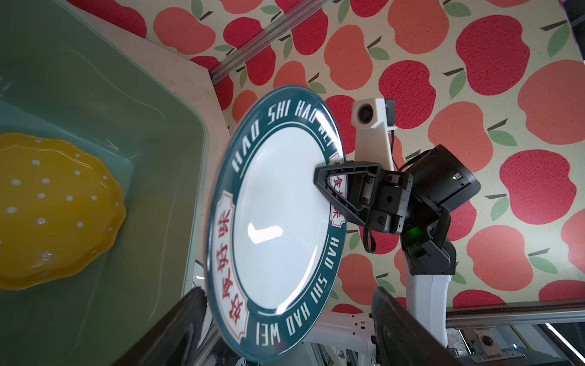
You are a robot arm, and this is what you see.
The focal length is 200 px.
The left-right offset of the yellow scalloped plate at pixel (62, 203) with respect to the end effector is 334 mm to the left.
The approach-axis offset between the TCP and the yellow scalloped plate at pixel (62, 203) is 199 mm.
The Euclidean distance from the gripper fingertips to the lettered plate at pixel (277, 227) is 63 mm.
